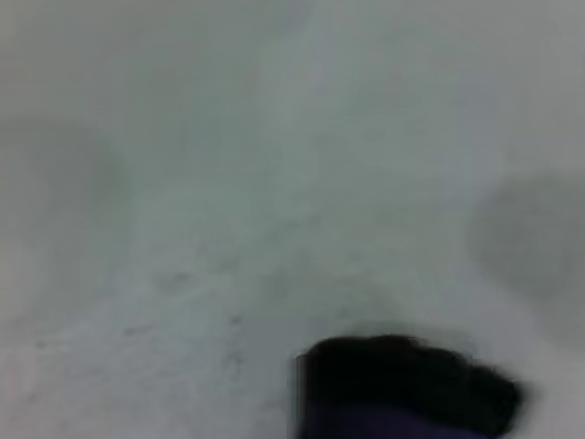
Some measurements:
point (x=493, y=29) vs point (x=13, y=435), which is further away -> point (x=493, y=29)
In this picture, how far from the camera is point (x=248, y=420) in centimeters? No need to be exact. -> 23
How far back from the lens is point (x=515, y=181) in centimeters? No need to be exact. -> 26
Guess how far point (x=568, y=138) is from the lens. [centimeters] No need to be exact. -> 26
